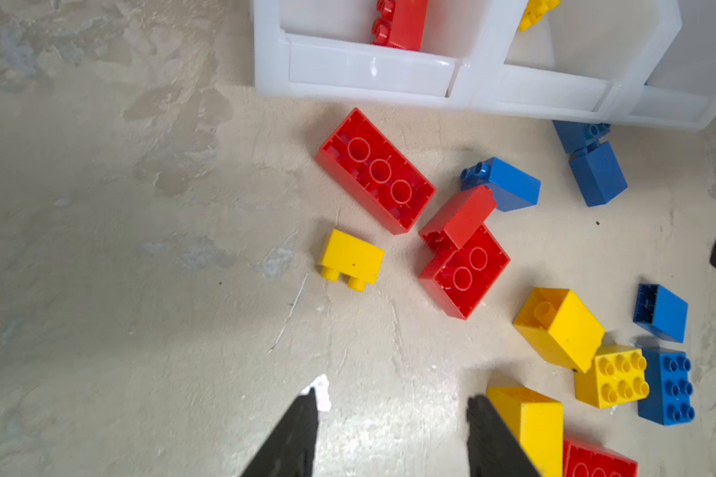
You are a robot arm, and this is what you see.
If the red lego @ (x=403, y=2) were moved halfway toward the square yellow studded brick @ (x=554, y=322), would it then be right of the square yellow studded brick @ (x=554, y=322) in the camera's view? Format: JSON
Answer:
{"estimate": "no"}
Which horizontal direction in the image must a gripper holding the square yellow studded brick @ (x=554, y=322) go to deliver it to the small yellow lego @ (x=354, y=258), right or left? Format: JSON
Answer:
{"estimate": "left"}
